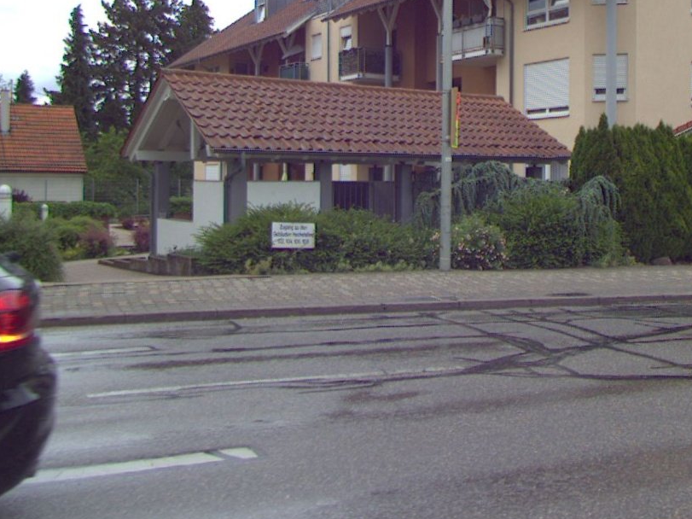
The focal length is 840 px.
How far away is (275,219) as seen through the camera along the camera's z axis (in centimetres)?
1358

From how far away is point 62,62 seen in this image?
229ft

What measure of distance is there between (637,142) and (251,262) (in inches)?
316

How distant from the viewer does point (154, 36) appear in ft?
241

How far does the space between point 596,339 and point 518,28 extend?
534 inches

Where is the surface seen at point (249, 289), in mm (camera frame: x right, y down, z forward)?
(-1193, 348, 10615)

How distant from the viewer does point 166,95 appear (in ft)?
54.1

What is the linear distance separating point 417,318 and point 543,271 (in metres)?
2.99

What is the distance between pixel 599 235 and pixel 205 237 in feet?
22.6

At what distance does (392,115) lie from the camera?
55.2 feet

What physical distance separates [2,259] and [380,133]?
13.0 meters

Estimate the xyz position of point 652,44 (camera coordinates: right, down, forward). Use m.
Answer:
(9.22, -6.17, 24.48)

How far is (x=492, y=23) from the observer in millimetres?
26918

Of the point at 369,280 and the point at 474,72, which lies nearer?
the point at 369,280

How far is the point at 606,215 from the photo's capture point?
14.8 meters

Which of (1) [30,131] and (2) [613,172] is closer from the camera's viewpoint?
(2) [613,172]

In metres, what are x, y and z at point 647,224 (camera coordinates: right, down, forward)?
(5.81, -0.65, 16.02)

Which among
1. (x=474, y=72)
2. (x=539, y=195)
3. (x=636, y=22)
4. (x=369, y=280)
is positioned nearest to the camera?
(x=369, y=280)

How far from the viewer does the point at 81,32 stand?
6982cm

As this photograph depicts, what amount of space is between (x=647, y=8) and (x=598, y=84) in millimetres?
2634

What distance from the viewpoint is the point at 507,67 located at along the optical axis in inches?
1057

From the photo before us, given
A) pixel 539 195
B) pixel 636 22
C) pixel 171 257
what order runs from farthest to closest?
pixel 636 22 > pixel 539 195 > pixel 171 257

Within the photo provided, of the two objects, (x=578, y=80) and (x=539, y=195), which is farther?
(x=578, y=80)
